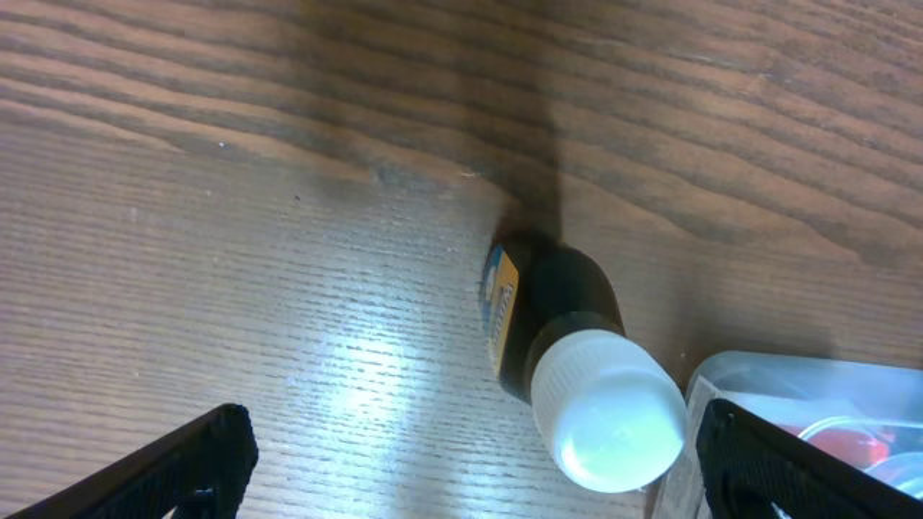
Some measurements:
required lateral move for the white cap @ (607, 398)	right
